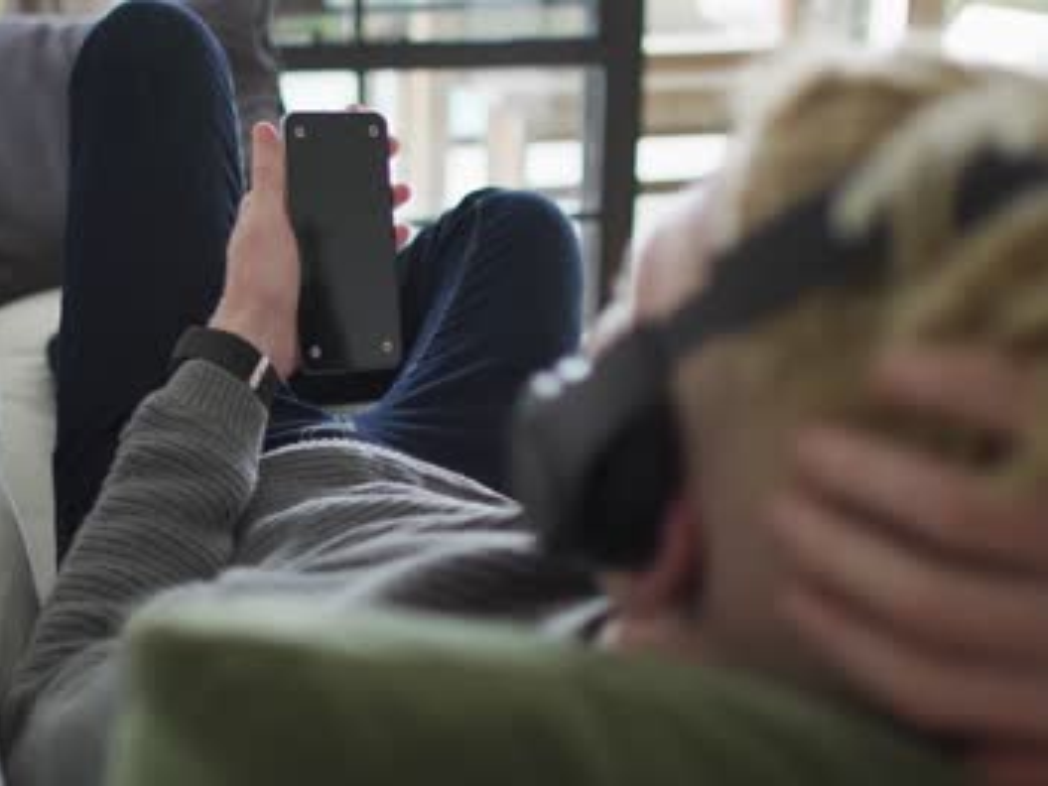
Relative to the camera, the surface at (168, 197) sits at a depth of 1.241 m.
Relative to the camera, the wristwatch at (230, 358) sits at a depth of 1.132 m.
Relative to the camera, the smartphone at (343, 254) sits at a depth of 1.269 m.
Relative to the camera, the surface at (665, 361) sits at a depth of 0.758 m.
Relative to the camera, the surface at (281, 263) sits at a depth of 1.220 m.
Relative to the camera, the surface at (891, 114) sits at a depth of 0.734 m.
